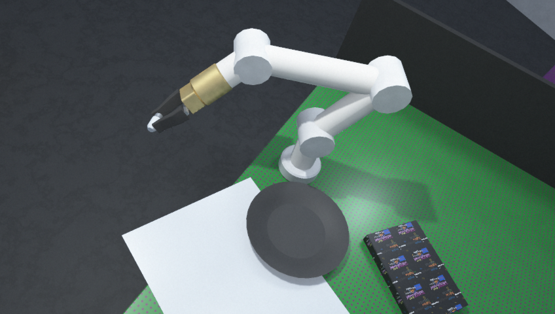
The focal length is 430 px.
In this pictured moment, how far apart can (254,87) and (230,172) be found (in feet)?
1.732

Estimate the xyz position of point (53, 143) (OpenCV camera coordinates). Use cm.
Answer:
(-85.8, -5.2, 163.7)

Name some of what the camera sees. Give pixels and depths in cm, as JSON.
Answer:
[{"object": "book", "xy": [413, 271], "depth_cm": 94.5}, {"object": "plate", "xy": [297, 229], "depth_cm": 95.6}]

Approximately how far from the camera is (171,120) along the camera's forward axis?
86.1cm

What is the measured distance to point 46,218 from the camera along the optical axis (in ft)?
4.781

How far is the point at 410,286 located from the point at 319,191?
289 mm

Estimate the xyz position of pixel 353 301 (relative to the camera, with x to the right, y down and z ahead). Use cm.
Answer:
(15.8, 30.2, 89.2)

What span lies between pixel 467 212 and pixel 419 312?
1.161 ft

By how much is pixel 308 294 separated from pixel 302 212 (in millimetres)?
188

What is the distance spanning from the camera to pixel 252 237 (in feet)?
2.961

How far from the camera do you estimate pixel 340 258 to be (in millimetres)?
920

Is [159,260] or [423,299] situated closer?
[159,260]

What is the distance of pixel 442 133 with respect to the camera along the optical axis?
4.214 feet

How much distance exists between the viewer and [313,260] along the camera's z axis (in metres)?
0.918

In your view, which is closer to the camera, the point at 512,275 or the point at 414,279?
the point at 414,279

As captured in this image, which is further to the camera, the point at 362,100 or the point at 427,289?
the point at 427,289

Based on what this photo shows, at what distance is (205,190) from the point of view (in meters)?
1.677

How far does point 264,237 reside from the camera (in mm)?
920
